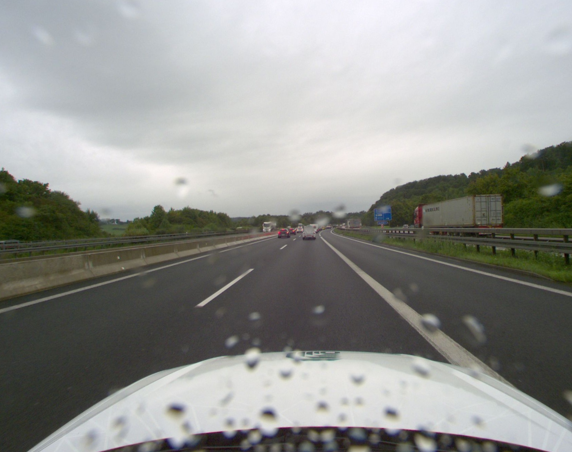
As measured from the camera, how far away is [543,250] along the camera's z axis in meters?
10.1

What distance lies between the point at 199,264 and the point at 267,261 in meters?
3.07

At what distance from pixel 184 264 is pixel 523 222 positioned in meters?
38.0

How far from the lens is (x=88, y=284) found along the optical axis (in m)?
10.3

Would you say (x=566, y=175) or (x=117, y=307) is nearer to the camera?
(x=117, y=307)

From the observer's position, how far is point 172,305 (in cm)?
686

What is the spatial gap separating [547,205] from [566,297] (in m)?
35.0

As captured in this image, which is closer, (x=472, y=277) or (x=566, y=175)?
(x=472, y=277)

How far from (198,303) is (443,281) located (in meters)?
6.36

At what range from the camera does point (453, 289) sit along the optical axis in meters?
7.64

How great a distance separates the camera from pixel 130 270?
44.0ft

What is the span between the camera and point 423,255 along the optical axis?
55.0ft

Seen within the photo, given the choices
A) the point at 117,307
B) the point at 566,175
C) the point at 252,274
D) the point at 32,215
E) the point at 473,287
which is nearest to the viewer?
the point at 117,307

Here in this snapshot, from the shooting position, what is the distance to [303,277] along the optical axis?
10223 millimetres

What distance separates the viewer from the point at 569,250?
918 centimetres

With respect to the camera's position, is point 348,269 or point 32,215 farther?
point 32,215

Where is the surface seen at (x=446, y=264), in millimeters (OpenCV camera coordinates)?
(6336, 1483, 12543)

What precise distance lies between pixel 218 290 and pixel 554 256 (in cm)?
1199

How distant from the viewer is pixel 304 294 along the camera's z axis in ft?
24.9

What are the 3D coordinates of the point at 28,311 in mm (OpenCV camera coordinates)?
(-5001, 1651, 6871)

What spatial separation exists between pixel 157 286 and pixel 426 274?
796 centimetres

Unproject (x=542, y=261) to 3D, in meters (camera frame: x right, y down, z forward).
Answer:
(8.49, 1.15, 10.30)

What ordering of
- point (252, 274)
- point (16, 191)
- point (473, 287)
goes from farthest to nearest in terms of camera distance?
point (16, 191), point (252, 274), point (473, 287)
